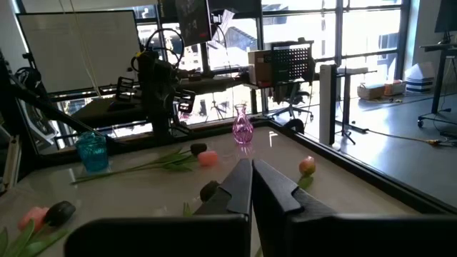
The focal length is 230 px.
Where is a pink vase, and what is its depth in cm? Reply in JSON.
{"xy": [241, 128], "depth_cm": 66.8}
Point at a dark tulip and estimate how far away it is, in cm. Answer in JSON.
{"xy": [59, 213], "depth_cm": 38.7}
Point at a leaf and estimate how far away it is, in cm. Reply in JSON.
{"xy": [19, 243], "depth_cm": 34.9}
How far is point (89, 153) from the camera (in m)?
0.574
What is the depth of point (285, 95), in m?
3.466
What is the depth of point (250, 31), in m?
3.759
